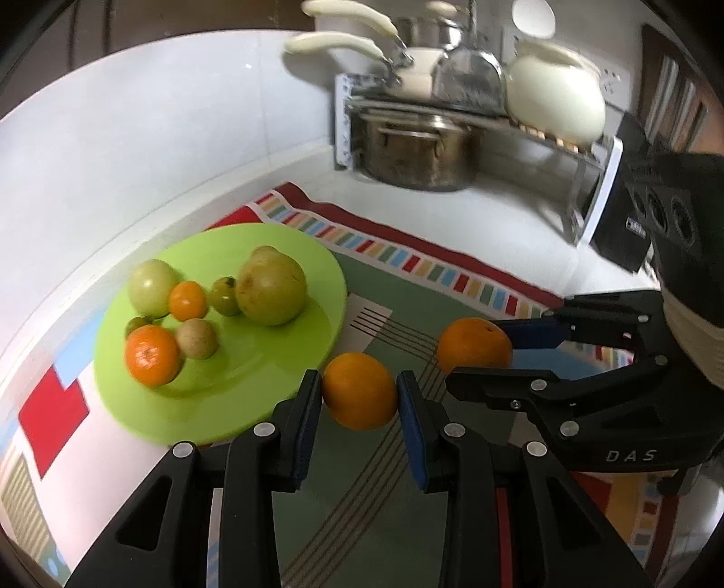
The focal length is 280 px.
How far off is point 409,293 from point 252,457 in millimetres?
181

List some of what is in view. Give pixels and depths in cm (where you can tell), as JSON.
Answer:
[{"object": "green plate", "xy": [281, 376], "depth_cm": 15.3}, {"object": "black box", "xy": [625, 235]}, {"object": "steel pot", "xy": [416, 149], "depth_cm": 32.4}, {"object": "green tomato", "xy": [152, 286], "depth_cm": 17.4}]

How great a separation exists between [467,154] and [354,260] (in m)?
0.26

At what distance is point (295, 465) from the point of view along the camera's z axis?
6.9 centimetres

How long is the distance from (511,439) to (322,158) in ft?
1.42

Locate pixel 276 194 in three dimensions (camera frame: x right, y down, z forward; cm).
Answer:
(-10.2, -13.9, 31.3)

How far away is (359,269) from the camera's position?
0.24 m

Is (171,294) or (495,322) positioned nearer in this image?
(495,322)

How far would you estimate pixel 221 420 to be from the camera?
0.13 m

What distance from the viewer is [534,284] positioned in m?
0.24

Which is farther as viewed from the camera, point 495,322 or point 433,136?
point 433,136

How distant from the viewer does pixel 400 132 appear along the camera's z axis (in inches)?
12.15

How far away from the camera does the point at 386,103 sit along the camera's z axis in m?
0.30

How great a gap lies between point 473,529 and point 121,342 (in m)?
0.25

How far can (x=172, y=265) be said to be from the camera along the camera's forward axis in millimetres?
228

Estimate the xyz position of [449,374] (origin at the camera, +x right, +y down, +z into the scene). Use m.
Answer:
(0.045, 0.033, 0.129)

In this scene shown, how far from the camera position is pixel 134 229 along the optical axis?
0.21 m

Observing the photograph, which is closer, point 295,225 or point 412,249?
point 412,249
